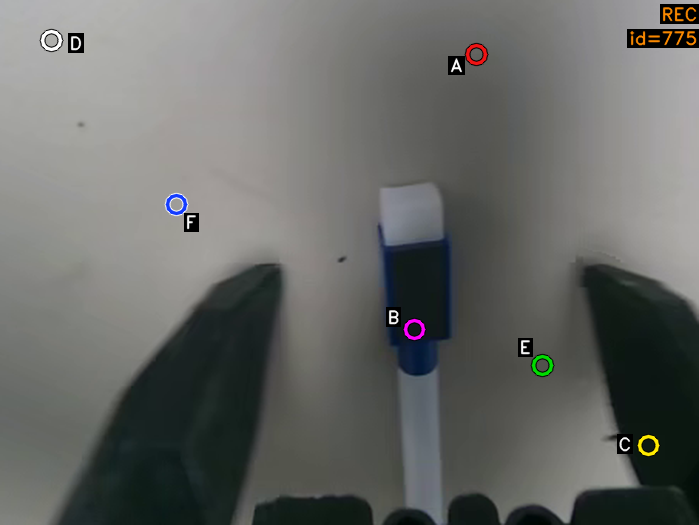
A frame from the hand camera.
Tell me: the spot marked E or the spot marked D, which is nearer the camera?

Comparing how far the spot marked E and the spot marked D are from the camera, the nearer is the spot marked D.

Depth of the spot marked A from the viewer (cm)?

Along the camera's viewing axis, the spot marked A is 10.9 cm out.

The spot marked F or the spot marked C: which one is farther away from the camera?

Of the two, the spot marked F and the spot marked C, the farther is the spot marked F.

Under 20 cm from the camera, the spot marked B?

Yes.

